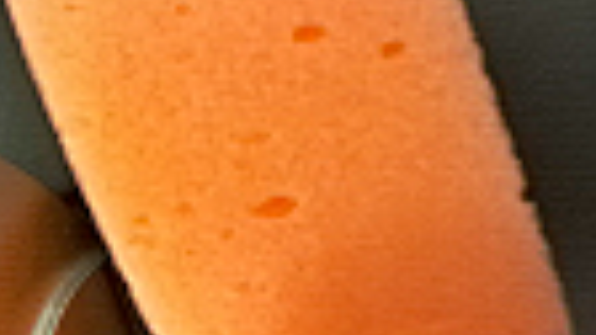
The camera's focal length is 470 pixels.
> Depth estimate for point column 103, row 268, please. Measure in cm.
17.0 centimeters
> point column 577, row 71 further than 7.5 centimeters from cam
yes
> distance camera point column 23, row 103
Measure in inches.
10.9 inches
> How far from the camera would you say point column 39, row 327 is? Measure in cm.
14.4 centimeters
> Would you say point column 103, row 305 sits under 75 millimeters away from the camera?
no
